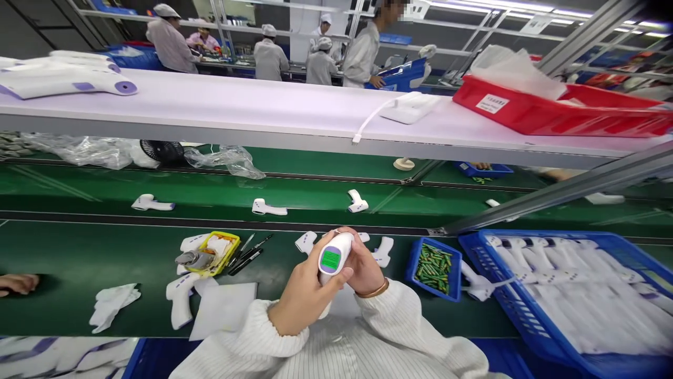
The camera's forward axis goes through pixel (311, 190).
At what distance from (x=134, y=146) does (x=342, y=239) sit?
1.08 meters

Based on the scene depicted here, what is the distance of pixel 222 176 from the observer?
97.3 cm

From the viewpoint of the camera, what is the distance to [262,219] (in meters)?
0.67

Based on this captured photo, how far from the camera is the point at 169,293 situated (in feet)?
1.47

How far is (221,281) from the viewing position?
1.647 feet

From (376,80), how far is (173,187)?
1974 millimetres

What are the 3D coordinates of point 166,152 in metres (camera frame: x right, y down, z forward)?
(-0.685, -0.237, 0.778)

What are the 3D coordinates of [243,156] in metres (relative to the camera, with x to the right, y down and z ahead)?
(-0.353, -0.229, 0.861)

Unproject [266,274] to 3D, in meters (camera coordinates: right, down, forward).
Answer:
(-0.136, 0.350, 0.513)

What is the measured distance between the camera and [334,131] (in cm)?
25.3

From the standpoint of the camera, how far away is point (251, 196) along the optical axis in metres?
0.81

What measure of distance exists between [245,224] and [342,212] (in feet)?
1.29

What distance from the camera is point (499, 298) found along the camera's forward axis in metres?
0.52

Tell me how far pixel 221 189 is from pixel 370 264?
2.700 ft

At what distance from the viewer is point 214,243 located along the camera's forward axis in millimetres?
518

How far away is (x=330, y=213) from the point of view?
0.68m
